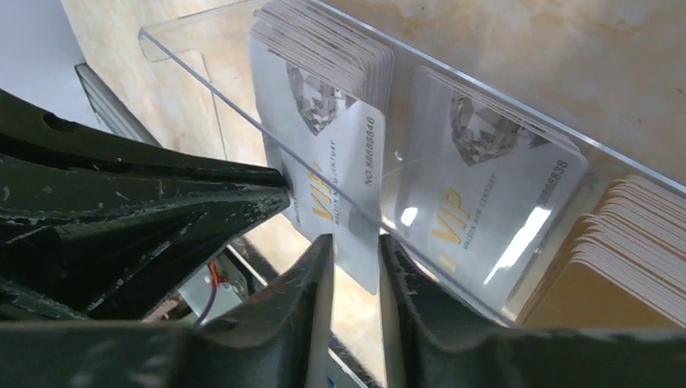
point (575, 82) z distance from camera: 10 cm
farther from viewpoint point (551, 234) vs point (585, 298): point (551, 234)
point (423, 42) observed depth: 13 cm
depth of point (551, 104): 11 cm
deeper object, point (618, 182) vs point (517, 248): point (517, 248)
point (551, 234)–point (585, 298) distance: 4 cm
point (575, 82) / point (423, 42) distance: 5 cm
